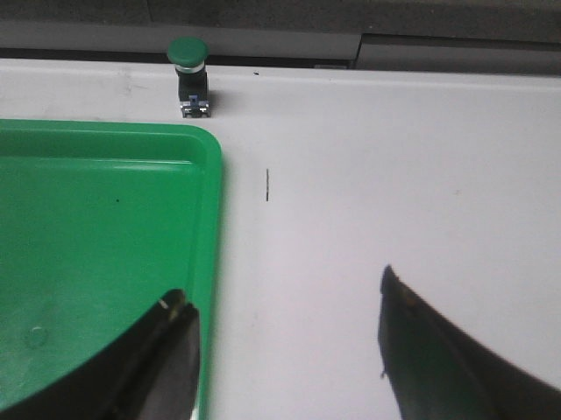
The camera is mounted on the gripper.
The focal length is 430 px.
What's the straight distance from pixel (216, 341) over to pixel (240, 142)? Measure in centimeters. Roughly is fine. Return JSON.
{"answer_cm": 20}

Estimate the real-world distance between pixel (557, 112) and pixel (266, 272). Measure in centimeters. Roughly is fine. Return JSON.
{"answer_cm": 39}

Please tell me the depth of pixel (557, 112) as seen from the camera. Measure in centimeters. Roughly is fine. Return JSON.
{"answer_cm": 49}

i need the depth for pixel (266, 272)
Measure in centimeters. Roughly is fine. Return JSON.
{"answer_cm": 37}

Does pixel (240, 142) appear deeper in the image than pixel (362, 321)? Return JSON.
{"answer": true}

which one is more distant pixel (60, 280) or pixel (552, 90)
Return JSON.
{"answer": "pixel (552, 90)"}

